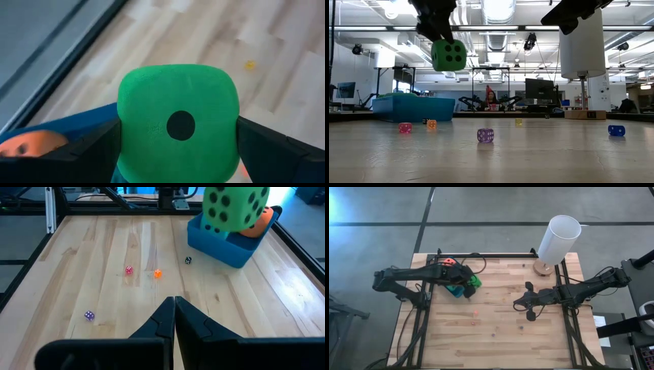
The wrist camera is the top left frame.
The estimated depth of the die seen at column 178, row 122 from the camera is 0.097 m.
